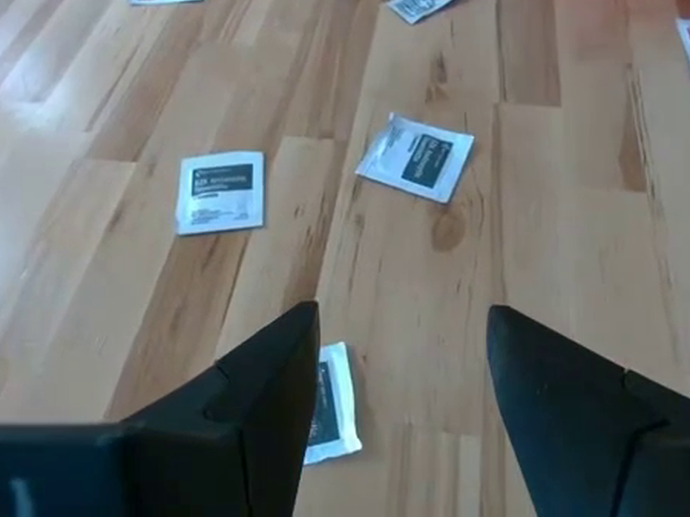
### By how much, and which way, is the packet at pixel x=330, y=402 off to the side of the gripper? Measure in metres. Answer in JSON. Count right as positive.
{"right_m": -0.028}

### Estimate how far from the lens the packet at pixel x=330, y=402 is. Measure in metres. Answer in JSON.
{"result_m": 0.231}

### In this wrist-cam shot, should you move up or down to point straight at the packet at pixel x=330, y=402? Answer in JSON.
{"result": "down"}

